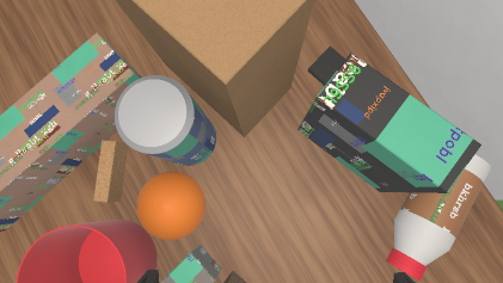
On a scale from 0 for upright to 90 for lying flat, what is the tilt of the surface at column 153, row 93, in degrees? 90°
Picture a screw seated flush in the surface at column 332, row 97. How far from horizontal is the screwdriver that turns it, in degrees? 89°
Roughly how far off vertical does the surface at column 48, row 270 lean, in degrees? 2°
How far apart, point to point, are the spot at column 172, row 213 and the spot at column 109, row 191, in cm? 7.1 cm
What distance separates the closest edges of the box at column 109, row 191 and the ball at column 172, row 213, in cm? 2.7 cm
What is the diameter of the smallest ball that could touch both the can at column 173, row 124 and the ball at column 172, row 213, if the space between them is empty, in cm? 0.7 cm
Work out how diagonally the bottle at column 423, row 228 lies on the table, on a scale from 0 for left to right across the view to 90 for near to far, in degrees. 60°
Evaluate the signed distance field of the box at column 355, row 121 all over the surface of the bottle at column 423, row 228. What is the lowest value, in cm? 1.3 cm
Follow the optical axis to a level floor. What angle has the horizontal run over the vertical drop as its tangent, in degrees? 7°
